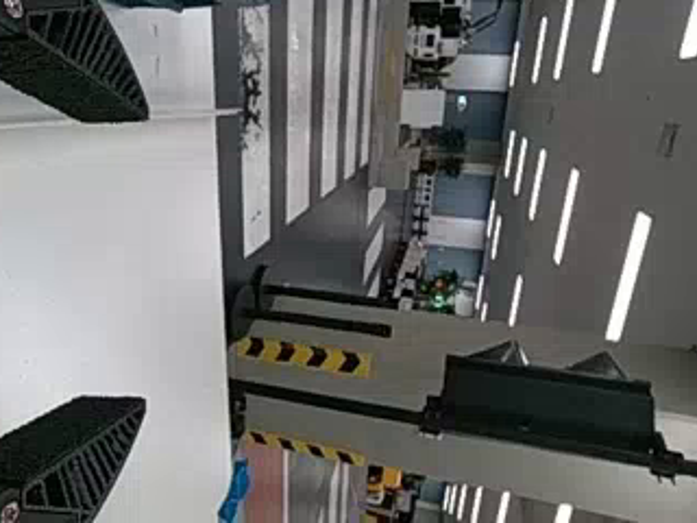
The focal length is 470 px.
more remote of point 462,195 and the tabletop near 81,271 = point 462,195
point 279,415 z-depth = 2.86 metres
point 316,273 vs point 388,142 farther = point 388,142
